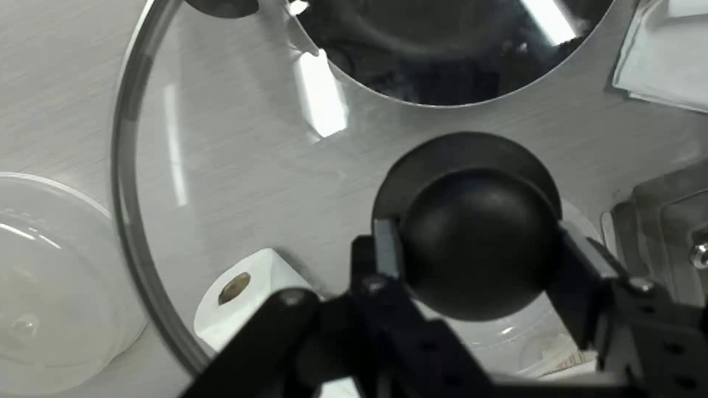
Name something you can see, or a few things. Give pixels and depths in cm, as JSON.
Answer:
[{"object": "knob", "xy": [480, 252], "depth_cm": 15.5}]

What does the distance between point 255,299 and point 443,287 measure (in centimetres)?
36.2

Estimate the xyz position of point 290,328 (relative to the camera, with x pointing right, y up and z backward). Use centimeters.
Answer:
(-1.3, -2.6, -10.8)

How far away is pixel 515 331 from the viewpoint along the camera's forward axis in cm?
60.8

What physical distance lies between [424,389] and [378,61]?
15.37 inches

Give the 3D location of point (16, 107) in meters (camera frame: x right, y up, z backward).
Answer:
(-0.316, 0.086, -0.514)

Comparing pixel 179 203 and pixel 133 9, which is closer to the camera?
pixel 133 9

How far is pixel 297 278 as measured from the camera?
1.835 ft

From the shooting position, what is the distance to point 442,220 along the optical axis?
0.507ft

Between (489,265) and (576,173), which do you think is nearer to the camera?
(489,265)

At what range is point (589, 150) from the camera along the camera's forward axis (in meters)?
0.532

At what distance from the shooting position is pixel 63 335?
1.912 ft

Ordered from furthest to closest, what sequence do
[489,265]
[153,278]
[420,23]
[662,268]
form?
[662,268], [420,23], [153,278], [489,265]

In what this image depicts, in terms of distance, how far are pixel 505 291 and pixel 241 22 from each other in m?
0.397

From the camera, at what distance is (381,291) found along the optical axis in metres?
0.122

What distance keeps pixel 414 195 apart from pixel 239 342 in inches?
2.91

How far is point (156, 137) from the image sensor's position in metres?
0.529

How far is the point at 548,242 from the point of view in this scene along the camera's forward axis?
0.511 ft
